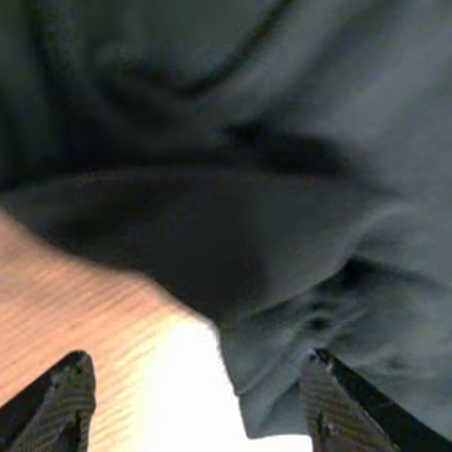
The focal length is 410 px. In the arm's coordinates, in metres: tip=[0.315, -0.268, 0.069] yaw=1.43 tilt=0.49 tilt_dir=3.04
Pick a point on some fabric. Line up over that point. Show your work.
Fabric: pixel (317, 158)
Spot straight below the gripper: (199, 321)
Gap right in the image ≈ 0.045 m
Gap up in the image ≈ 0.063 m
Image right, in the arm's axes = (cos(yaw), sin(yaw)) = (cos(1.43), sin(1.43)) = (0.140, 0.990)
Image up, in the arm's axes = (-sin(yaw), cos(yaw)) = (-0.990, 0.140)
Move = gap right * image right + gap up * image up = 0.045 * (0.140, 0.990) + 0.063 * (-0.990, 0.140) = (-0.056, 0.053) m
Target = tip + move = (0.315, -0.268) + (-0.056, 0.053) = (0.259, -0.215) m
Distance to move = sqrt((-0.056)^2 + 0.053^2) = 0.077 m
Lined up to begin with (within 0.02 m)? 0.077 >= 0.02, so no
